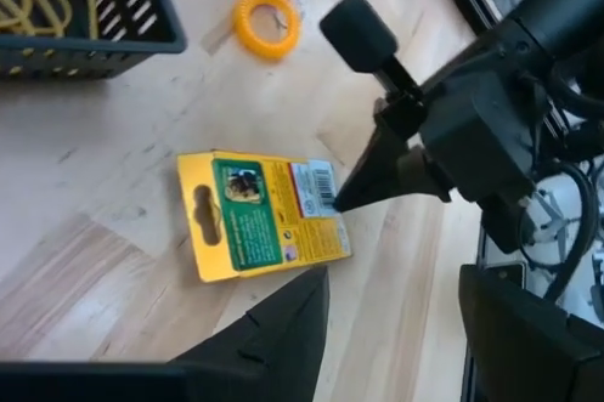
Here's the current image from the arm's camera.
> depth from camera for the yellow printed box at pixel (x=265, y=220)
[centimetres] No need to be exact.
Close to 23 centimetres.
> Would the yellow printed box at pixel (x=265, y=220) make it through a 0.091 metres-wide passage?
yes
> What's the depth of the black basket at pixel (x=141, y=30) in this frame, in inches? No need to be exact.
Its depth is about 7 inches.
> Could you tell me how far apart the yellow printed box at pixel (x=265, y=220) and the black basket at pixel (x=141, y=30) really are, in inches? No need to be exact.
Looks like 4 inches.
